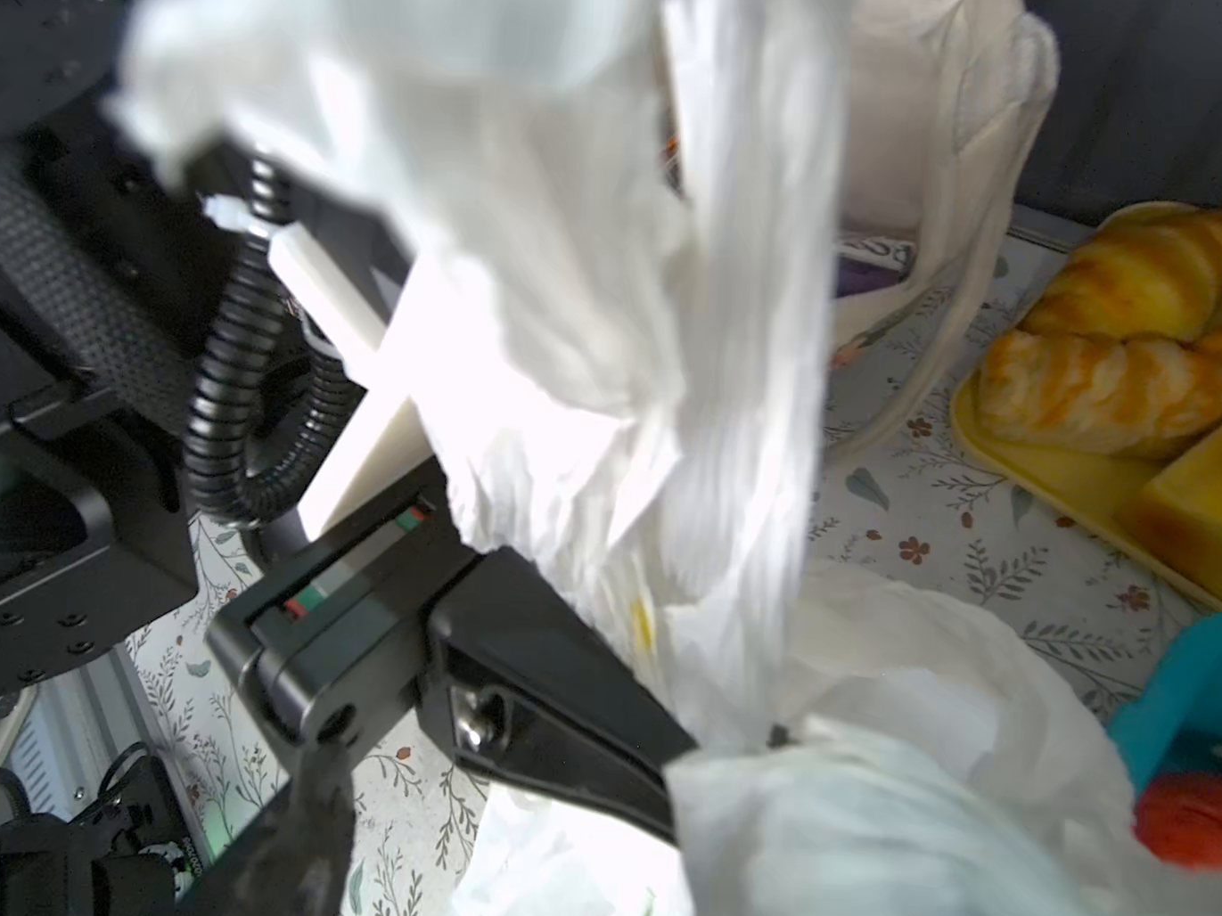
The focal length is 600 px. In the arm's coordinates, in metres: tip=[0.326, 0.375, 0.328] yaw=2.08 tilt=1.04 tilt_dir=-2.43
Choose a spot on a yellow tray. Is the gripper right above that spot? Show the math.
Yellow tray: pixel (1054, 460)
Going straight down, the gripper lands at: (612, 787)
Error right in the image ≈ 0.222 m
Error up in the image ≈ 0.169 m
Image right, in the arm's axes = (cos(yaw), sin(yaw)) = (cos(2.08), sin(2.08)) = (-0.487, 0.873)
Image up, in the arm's axes = (-sin(yaw), cos(yaw)) = (-0.873, -0.487)
Move = error right * image right + error up * image up = 0.222 * (-0.487, 0.873) + 0.169 * (-0.873, -0.487) = (-0.256, 0.112) m
New position = tip + move = (0.326, 0.375) + (-0.256, 0.112) = (0.070, 0.487) m
Length of the move = sqrt((-0.256)^2 + 0.112^2) = 0.279 m
Lined up (within 0.02 m)? 0.279 >= 0.02, so no
